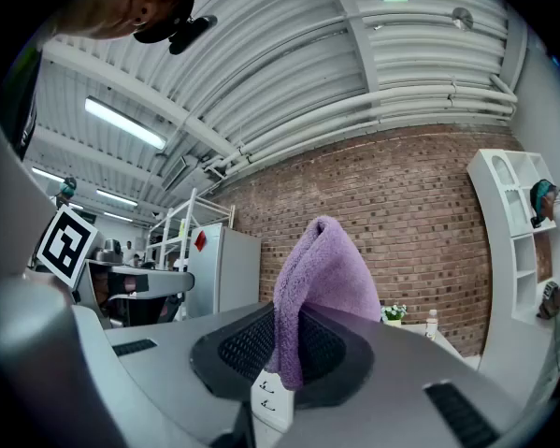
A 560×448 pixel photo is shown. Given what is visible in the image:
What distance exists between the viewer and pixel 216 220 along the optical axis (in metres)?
2.07

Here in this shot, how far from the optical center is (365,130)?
1.25 m

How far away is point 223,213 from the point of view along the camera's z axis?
1877 millimetres

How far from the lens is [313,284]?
9.6cm

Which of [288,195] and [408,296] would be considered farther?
[288,195]

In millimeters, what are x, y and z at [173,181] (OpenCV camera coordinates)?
(-1969, -792, 2247)

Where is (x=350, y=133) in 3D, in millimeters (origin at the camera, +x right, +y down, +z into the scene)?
(764, -1023, 1325)

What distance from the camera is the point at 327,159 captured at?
4.710 feet

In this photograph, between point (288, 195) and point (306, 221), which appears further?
point (288, 195)

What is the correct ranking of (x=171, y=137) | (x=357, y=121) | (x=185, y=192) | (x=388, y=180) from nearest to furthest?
(x=388, y=180)
(x=357, y=121)
(x=171, y=137)
(x=185, y=192)

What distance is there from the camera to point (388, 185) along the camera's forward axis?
1034 millimetres

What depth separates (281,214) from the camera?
155.4cm

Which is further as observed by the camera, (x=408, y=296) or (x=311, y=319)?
(x=408, y=296)

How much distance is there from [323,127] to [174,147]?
2224mm

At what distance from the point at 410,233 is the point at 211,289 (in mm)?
1609

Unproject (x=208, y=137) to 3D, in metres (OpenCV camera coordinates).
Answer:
(-0.948, -1.142, 1.604)

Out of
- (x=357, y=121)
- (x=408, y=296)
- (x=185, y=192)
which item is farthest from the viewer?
(x=185, y=192)

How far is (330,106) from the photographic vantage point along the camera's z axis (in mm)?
1043

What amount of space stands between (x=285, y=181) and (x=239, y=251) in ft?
3.14

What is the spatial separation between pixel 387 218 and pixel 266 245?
121.2 cm

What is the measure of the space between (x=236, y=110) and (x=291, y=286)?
6.768 ft

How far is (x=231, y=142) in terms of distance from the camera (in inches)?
76.20

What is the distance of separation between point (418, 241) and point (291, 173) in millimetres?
1453
